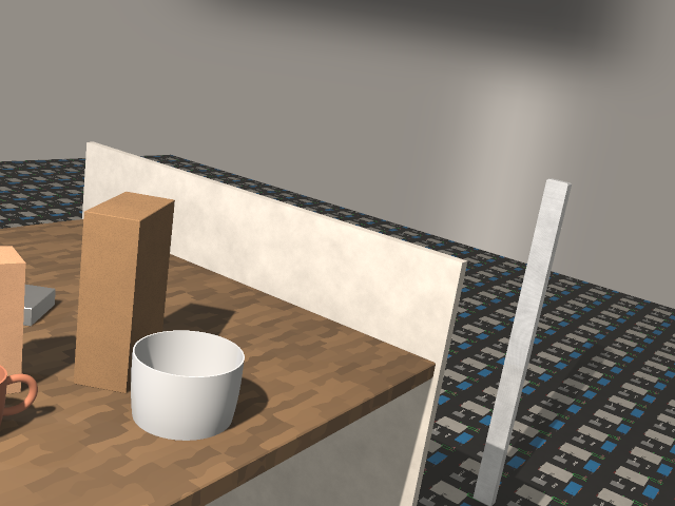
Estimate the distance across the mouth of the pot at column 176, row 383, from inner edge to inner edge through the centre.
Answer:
139 millimeters
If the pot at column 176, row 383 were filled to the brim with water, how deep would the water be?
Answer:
87 millimeters
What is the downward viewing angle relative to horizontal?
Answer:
16 degrees
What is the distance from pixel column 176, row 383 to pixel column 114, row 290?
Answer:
168 millimeters
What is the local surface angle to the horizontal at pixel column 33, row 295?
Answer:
0 degrees
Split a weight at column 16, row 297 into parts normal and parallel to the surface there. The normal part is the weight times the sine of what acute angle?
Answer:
0 degrees
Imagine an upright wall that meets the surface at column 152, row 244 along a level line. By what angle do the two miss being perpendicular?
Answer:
90 degrees
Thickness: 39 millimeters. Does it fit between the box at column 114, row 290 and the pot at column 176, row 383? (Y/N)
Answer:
N
